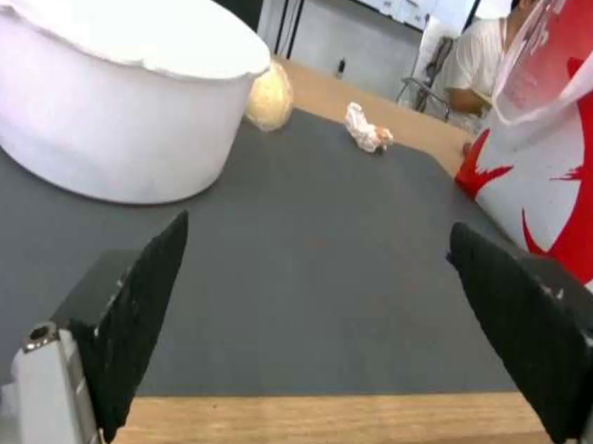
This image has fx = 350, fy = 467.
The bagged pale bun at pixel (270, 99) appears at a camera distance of 42.8 cm.
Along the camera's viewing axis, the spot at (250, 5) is 59.3 cm out.
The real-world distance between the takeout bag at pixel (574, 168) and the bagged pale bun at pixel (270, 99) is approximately 35.8 cm.
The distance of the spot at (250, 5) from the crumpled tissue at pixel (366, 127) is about 26.3 cm.
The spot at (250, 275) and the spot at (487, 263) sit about 17.2 cm from each other.
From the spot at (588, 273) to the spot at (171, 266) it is 46.2 cm.
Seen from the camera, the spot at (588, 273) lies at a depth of 38.7 cm.
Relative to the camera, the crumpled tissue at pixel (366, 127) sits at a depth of 51.6 cm.
